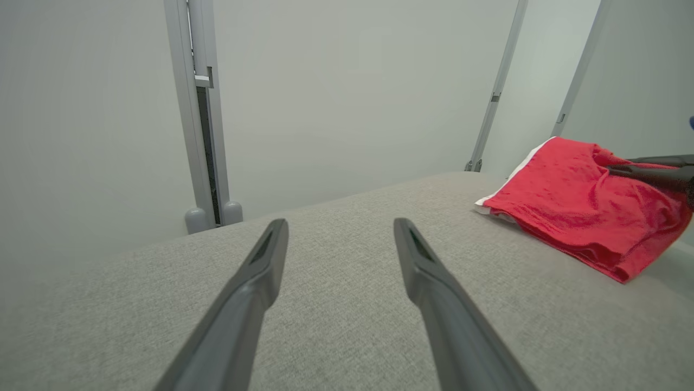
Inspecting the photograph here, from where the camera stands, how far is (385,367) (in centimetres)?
15.0

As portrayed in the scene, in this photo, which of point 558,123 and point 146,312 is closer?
point 146,312

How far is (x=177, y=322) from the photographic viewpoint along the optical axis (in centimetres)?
16.4

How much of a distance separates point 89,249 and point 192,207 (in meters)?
0.178

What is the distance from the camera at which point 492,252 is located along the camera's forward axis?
0.277m

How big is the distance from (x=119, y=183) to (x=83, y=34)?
221 mm

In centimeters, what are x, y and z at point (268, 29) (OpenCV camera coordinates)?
(-14.4, -32.9, 48.0)

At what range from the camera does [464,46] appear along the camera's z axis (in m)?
0.817

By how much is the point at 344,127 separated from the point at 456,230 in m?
0.451

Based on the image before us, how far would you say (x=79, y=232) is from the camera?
42.9 centimetres

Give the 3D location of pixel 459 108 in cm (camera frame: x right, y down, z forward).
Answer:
(40.1, -35.2, 93.7)

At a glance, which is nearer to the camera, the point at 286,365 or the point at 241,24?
the point at 286,365

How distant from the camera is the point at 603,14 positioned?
896 millimetres

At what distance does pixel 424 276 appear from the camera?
7.8 centimetres

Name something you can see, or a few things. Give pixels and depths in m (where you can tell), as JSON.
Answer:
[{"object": "garment", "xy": [569, 206]}, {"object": "metal post", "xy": [191, 136], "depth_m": 0.480}]

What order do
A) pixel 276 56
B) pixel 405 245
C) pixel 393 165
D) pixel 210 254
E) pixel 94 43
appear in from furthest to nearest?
pixel 393 165, pixel 276 56, pixel 94 43, pixel 210 254, pixel 405 245

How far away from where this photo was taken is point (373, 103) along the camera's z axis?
0.700m

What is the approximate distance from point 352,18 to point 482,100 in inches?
26.27
